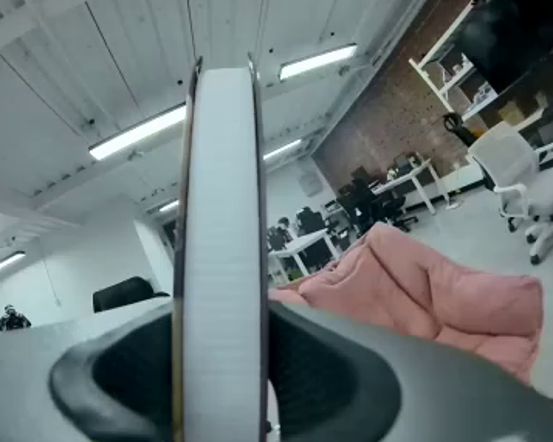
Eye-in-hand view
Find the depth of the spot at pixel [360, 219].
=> About 498 centimeters from the camera.
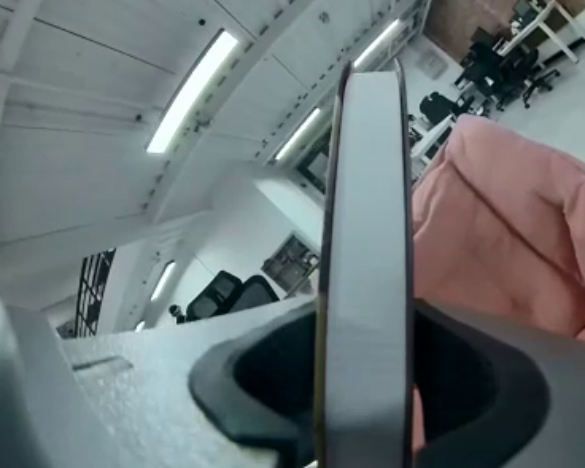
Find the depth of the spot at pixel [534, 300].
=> About 32 centimeters from the camera.
